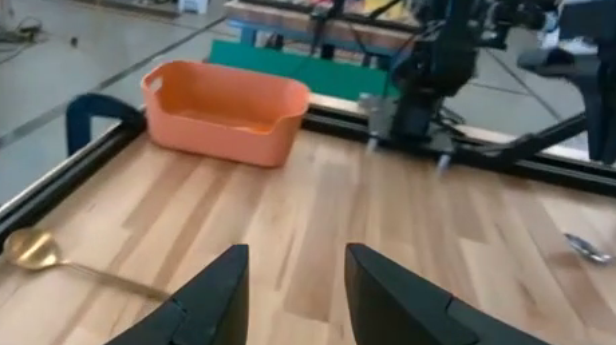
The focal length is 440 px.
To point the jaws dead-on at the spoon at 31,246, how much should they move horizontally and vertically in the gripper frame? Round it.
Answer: Left 20 cm / down 11 cm.
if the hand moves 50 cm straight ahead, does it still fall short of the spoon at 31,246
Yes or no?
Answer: No.
